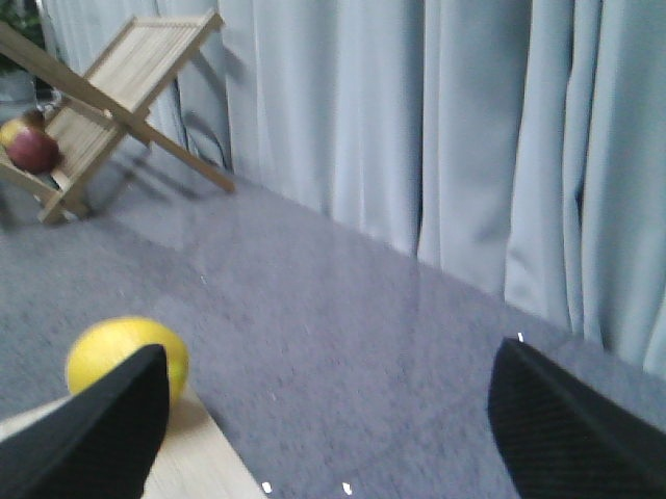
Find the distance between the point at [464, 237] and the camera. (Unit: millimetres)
556 mm.
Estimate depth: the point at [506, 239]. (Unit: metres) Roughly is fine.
0.53 m.
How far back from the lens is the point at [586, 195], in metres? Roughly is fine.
0.43 m.
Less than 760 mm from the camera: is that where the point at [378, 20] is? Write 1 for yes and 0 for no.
1
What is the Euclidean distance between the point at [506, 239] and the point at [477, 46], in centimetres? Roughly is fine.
19 cm.
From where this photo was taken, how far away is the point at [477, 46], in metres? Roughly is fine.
0.49 m.
